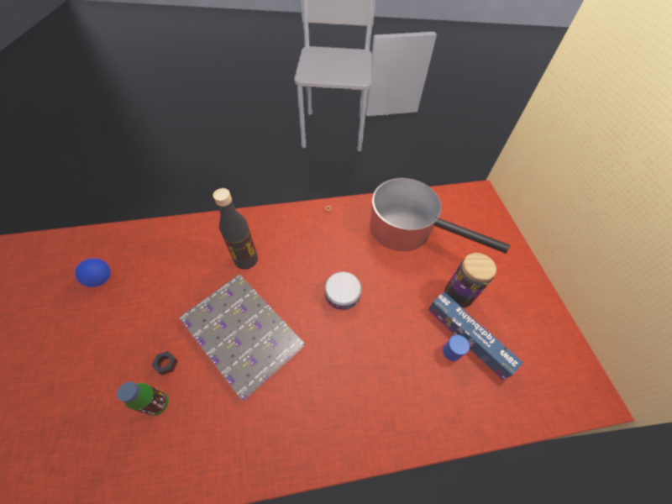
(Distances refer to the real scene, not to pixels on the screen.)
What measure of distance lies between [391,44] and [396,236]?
70.58 inches

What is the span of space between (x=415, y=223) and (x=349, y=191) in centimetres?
117.0

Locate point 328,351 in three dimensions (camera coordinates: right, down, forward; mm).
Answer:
(-17, 211, 697)

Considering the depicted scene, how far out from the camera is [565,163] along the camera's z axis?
717mm

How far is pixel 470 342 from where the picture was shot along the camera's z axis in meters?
0.688

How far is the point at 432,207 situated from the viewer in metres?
0.860

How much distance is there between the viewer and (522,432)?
62.1 cm

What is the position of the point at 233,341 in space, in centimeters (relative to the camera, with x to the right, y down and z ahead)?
(-21.6, 18.8, 69.1)

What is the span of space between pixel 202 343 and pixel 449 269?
59.6cm

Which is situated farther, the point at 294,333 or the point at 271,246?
the point at 271,246

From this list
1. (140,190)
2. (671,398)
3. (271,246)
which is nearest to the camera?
(671,398)

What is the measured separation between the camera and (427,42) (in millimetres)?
2083

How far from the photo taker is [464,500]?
3.881 ft

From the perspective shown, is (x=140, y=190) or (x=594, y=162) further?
(x=140, y=190)

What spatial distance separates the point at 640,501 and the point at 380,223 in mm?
1451

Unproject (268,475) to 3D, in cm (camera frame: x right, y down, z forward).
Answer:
(-11.8, 39.0, 57.5)

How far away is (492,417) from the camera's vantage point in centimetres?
63.3

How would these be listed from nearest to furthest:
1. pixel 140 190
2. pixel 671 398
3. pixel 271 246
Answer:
pixel 671 398
pixel 271 246
pixel 140 190

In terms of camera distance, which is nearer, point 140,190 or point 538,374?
point 538,374

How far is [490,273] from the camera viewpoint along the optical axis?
65.5 centimetres

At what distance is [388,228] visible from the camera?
0.785 meters

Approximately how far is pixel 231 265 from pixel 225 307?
0.399 ft

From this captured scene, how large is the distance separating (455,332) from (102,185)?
2.201 metres
